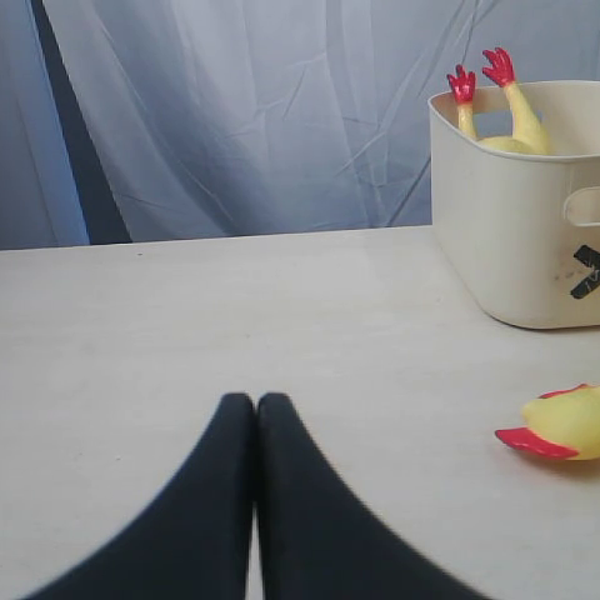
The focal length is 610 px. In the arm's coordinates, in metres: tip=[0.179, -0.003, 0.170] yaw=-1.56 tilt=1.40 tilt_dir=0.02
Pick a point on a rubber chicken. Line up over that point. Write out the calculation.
Rubber chicken: pixel (584, 421)
Going straight down, the gripper lands: below the image
Error right in the image ≈ 0.178 m
Error up in the image ≈ 0.178 m
Image right, in the arm's axes = (cos(yaw), sin(yaw)) = (cos(-1.56), sin(-1.56)) = (0.011, -1.000)
Image up, in the arm's axes = (-sin(yaw), cos(yaw)) = (1.000, 0.011)
Move = error right * image right + error up * image up = 0.178 * (0.011, -1.000) + 0.178 * (1.000, 0.011) = (0.180, -0.176) m
Goal = tip + move = (0.179, -0.003) + (0.180, -0.176) = (0.359, -0.179) m
Length of the move = sqrt(0.180^2 + (-0.176)^2) = 0.252 m
Lined up to begin with (within 0.02 m)? 0.252 >= 0.02, so no
